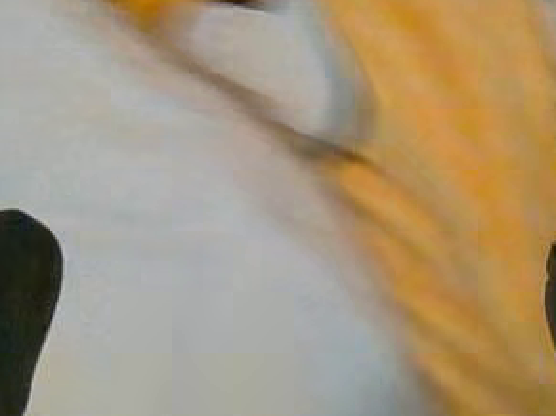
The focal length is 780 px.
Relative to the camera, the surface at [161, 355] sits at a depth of 291 mm.
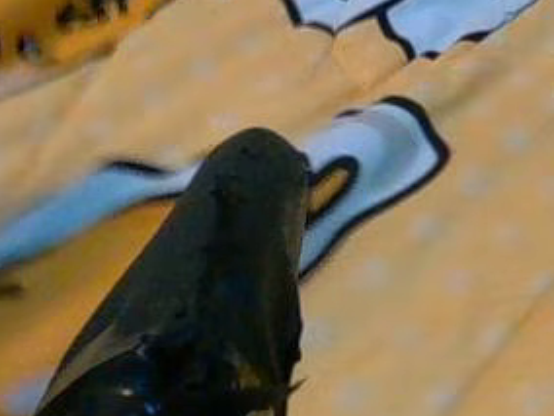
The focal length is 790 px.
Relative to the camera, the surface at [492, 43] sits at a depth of 346 mm.
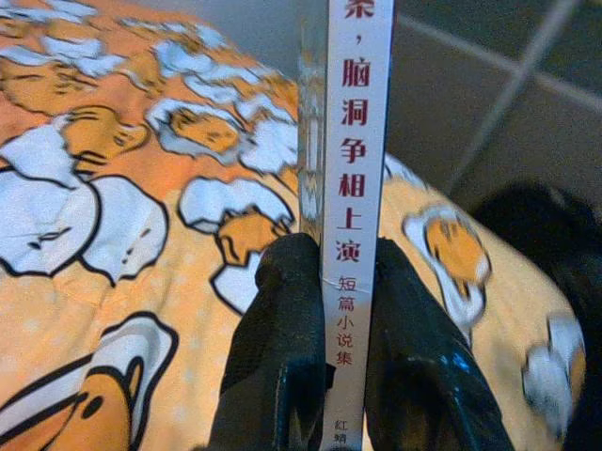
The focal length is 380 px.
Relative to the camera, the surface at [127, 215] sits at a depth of 389 mm.
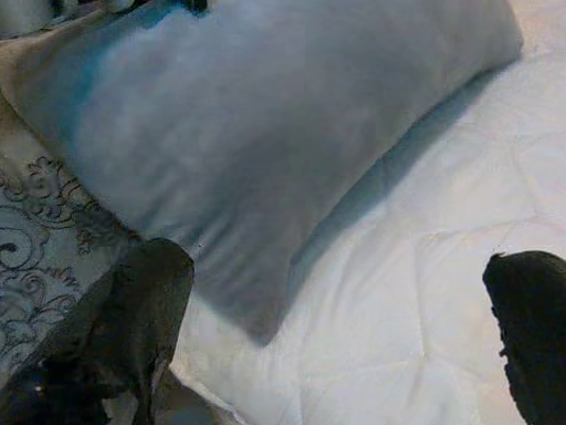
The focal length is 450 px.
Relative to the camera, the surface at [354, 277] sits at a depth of 334 mm.
